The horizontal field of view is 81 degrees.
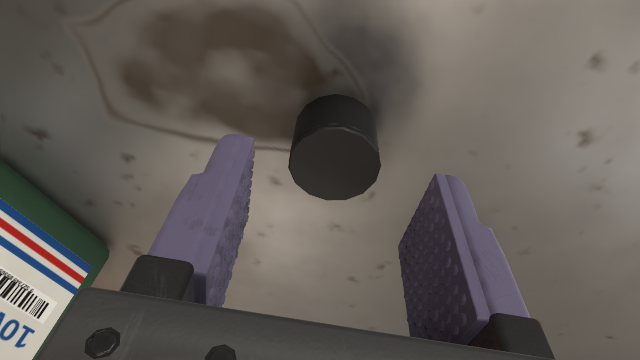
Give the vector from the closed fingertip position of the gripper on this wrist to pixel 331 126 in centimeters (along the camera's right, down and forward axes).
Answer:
(-0.1, -2.5, 0.3)

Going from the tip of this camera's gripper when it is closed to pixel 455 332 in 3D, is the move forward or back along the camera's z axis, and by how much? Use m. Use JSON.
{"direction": "back", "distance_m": 0.042}

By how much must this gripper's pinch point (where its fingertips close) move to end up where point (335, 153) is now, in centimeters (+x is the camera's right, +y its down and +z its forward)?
(0.1, -1.6, 0.9)

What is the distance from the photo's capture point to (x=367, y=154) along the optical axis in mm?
139

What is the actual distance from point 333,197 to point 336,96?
41 mm

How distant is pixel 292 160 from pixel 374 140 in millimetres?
32

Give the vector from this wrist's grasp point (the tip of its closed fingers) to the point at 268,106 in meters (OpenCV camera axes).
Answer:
(-0.027, -0.037, 0.028)

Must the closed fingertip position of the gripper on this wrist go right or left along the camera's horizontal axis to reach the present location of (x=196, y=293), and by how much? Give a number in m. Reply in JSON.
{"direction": "left", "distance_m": 0.032}

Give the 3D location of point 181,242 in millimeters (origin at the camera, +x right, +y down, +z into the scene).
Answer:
(-30, 13, 80)

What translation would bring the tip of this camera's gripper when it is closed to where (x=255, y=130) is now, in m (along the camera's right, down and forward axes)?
(-0.034, -0.028, 0.035)

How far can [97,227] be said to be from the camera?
21.5cm

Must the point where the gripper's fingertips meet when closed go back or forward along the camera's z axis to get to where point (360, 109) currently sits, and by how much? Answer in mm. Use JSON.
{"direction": "forward", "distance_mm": 18}

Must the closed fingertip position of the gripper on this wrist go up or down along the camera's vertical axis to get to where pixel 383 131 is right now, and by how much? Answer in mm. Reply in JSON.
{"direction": "up", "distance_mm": 27}

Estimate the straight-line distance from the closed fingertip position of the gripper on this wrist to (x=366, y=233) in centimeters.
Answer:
8.0

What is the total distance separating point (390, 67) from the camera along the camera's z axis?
14.6 cm

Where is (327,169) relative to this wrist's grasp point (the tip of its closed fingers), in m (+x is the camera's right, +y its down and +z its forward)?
(-0.002, -0.010, 0.014)

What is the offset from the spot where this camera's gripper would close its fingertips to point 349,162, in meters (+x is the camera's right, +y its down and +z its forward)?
(0.006, -0.013, 0.011)

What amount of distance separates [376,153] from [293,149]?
3.1cm

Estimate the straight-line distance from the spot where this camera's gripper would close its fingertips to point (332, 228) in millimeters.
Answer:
76

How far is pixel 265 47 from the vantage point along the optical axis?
143mm
